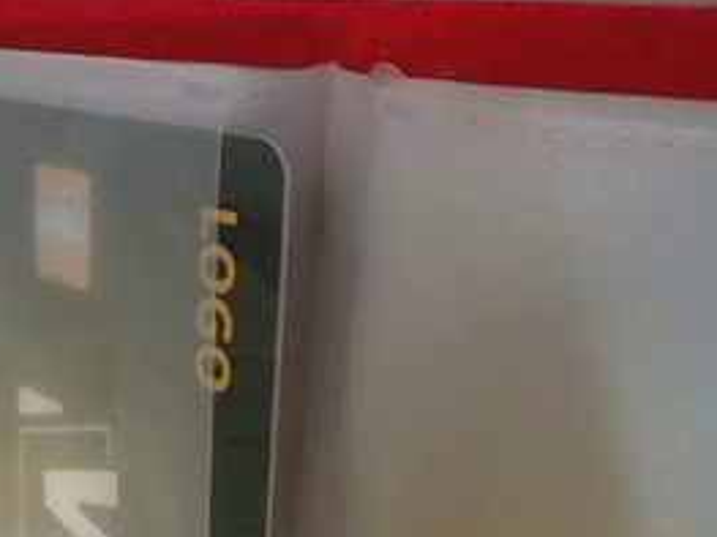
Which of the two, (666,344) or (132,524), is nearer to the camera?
(666,344)

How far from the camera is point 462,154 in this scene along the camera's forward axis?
7.9 centimetres

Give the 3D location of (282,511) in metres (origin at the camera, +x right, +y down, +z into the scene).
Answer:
(-0.007, 0.021, 0.091)

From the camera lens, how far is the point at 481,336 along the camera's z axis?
0.080 meters

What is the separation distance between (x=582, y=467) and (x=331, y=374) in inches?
0.87

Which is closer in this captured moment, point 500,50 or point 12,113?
point 500,50

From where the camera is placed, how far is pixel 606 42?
7.4 cm

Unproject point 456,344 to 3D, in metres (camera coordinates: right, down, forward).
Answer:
(0.007, 0.006, 0.081)

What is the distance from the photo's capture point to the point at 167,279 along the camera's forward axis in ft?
0.306

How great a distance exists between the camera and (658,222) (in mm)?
71

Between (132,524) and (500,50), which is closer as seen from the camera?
(500,50)

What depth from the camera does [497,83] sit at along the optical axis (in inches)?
3.10

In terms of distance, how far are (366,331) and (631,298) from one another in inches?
0.86

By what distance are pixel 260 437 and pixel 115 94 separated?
3.3cm

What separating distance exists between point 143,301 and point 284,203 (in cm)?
1.8

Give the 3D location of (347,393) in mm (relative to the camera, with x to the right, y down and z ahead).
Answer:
(-1, 10, 88)

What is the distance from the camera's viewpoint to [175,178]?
0.091 meters

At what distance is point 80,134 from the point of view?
0.098 metres

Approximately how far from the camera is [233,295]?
0.089m

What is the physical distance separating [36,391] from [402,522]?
0.141 ft
